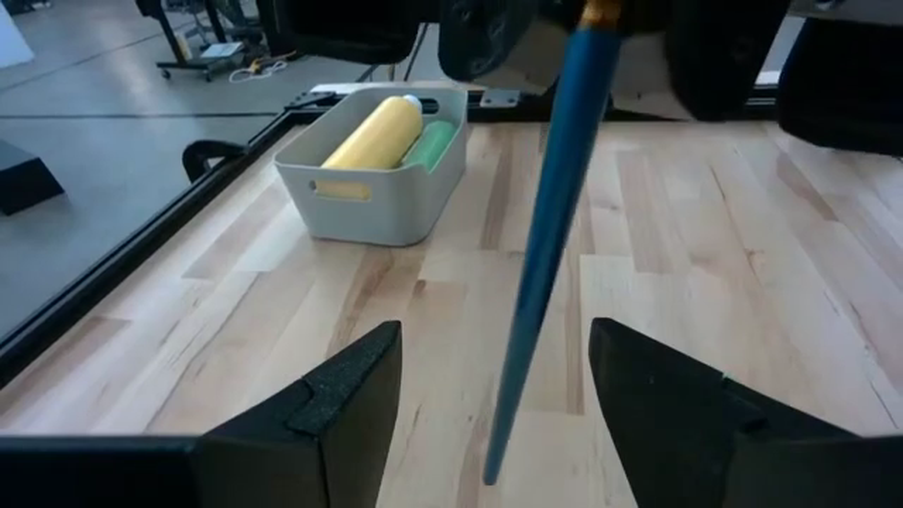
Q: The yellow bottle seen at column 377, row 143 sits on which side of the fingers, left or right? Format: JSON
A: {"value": "left"}
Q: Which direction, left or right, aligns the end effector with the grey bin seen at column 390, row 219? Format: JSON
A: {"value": "left"}
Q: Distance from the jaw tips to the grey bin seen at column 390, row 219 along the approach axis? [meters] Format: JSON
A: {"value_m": 0.283}
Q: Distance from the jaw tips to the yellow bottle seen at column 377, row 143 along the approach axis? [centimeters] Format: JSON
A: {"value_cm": 33.6}
